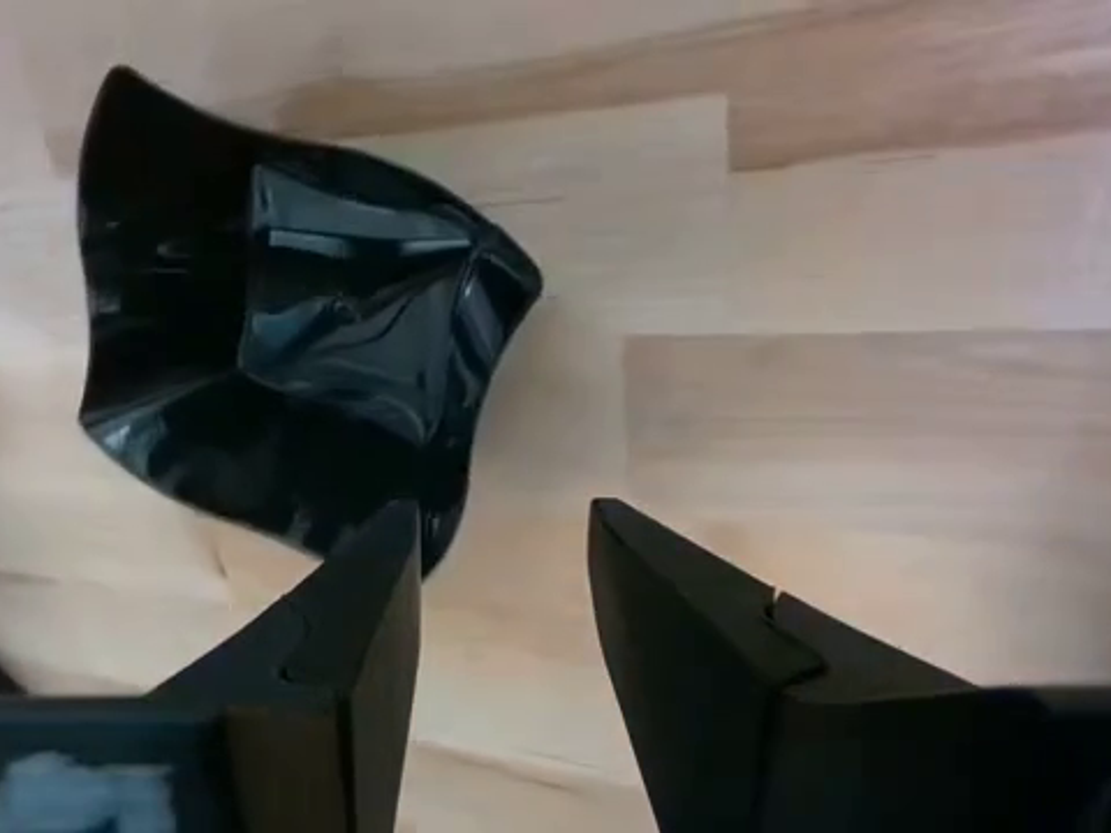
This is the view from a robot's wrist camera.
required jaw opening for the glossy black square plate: 3.2 inches
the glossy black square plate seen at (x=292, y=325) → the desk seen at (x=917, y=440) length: 4.9 inches
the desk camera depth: 5.6 inches
